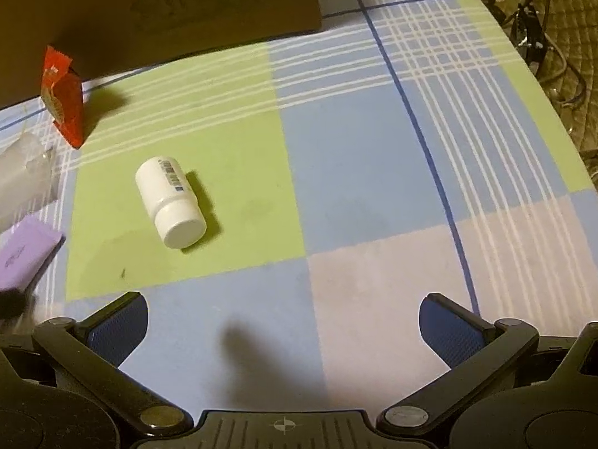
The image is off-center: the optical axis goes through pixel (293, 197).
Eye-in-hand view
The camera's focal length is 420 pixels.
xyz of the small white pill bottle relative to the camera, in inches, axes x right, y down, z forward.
-2.4, 0.1, 8.2
